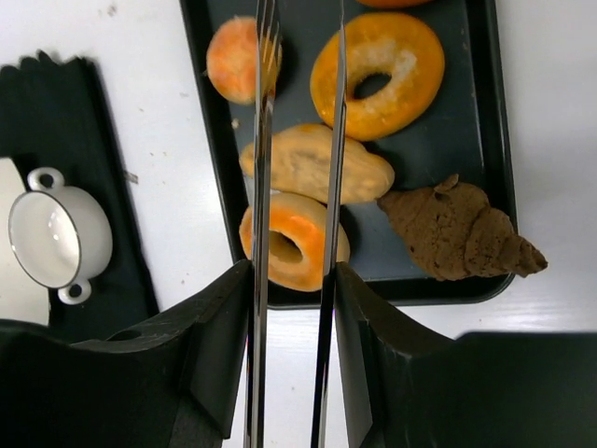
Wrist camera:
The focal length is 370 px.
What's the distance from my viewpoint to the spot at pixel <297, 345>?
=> 368 mm.
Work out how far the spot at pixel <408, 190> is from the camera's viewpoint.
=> 303 mm.
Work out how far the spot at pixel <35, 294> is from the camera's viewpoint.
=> 461 mm.
